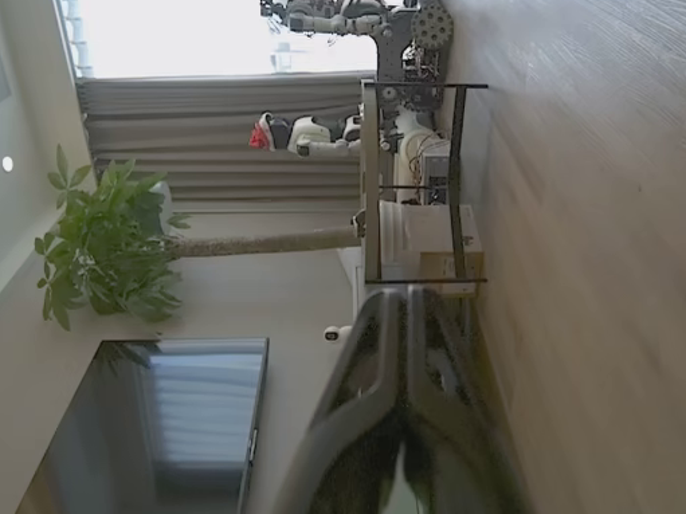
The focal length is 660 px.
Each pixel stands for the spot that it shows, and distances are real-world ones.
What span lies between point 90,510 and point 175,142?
2160 mm

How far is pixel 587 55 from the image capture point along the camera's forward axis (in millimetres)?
1306

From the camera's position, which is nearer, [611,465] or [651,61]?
[651,61]

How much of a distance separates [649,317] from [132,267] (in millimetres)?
3229

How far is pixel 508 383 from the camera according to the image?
6.879 feet

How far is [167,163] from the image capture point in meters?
4.133

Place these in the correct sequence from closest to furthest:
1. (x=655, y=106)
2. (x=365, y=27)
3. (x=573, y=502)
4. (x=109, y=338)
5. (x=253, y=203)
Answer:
(x=655, y=106), (x=573, y=502), (x=365, y=27), (x=109, y=338), (x=253, y=203)

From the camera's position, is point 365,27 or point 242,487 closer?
point 242,487

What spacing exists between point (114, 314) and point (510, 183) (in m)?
2.530

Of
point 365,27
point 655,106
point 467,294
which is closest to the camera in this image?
point 655,106

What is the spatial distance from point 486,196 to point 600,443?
1176 mm

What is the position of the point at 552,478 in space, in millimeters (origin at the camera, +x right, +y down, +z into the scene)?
(523, 551, 1662)

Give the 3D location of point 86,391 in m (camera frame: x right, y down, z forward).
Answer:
(-1.162, 0.607, 3.188)

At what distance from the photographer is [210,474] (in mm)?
2681

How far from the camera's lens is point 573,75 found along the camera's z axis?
1.395m

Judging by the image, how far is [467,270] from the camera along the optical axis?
2.364 meters

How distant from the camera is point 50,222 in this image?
4188 mm

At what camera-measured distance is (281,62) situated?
12.671 ft

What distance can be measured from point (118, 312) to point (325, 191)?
135.3 cm

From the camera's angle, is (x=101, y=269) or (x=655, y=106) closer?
(x=655, y=106)

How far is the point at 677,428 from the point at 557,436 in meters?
0.646

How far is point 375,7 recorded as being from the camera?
10.279 ft

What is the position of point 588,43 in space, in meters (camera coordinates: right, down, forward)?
(0.507, -0.440, 1.302)
